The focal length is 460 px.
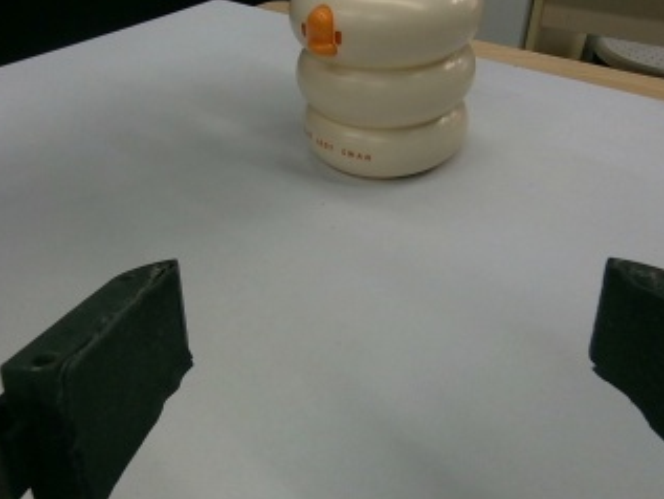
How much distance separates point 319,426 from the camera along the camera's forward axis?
16.2 cm

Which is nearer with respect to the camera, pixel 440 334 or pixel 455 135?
pixel 440 334

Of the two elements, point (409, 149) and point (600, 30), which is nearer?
point (409, 149)

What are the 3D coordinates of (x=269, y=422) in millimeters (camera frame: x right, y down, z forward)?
(-23, 62, 165)

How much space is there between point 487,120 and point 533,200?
0.305 ft

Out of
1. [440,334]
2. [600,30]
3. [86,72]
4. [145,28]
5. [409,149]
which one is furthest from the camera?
[600,30]

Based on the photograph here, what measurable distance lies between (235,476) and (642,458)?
0.13m

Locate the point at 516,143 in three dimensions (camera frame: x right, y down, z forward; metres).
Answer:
(0.120, -0.069, 0.291)

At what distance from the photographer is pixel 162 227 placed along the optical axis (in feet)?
0.83

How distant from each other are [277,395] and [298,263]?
0.232ft

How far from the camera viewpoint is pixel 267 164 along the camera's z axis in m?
0.29

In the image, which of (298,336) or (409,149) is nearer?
(298,336)

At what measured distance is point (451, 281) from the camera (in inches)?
8.18

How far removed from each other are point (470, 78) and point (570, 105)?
124 millimetres

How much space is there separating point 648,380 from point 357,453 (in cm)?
10.2

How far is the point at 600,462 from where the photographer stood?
145 mm

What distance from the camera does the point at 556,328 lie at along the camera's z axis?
0.606ft

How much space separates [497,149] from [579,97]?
10.4 cm

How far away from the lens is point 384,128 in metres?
0.25

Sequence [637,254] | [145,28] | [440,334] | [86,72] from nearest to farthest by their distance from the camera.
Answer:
1. [440,334]
2. [637,254]
3. [86,72]
4. [145,28]

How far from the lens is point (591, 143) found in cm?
28.5

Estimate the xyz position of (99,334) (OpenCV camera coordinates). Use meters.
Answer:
(-0.034, 0.012, 0.067)

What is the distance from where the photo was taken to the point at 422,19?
0.21 metres
